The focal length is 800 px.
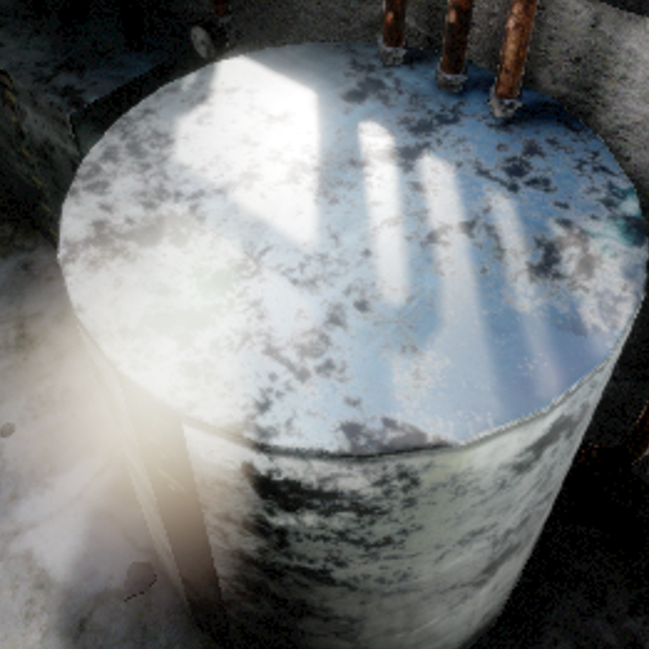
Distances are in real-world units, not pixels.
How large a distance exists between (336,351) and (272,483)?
0.42 meters

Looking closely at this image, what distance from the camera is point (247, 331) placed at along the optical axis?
95.0 inches

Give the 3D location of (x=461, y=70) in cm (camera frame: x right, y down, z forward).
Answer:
(52, -100, 307)

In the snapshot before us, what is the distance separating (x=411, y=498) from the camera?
7.93ft

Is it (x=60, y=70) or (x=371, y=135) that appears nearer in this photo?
(x=371, y=135)

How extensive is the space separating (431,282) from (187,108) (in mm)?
1273

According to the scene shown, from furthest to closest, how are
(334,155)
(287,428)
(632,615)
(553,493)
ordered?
(632,615)
(553,493)
(334,155)
(287,428)

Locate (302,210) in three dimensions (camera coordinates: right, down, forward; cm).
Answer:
(-9, -41, 274)

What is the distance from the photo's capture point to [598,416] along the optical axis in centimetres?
416

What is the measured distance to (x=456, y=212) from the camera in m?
2.73

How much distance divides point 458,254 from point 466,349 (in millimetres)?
371

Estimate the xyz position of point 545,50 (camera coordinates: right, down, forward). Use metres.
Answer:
(0.83, -1.05, 3.00)

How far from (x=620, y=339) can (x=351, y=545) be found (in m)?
1.02

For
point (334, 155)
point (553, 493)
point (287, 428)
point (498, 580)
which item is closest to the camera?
point (287, 428)

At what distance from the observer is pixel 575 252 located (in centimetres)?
262

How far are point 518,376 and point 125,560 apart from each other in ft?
8.77

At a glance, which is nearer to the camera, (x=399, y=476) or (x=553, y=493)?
(x=399, y=476)

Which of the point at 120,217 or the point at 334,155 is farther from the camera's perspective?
the point at 334,155

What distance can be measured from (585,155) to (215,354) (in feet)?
5.04

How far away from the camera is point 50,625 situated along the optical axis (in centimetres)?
401

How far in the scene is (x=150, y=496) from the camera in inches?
121

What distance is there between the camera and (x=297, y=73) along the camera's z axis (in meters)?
3.24

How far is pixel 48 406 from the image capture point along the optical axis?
4.75 metres
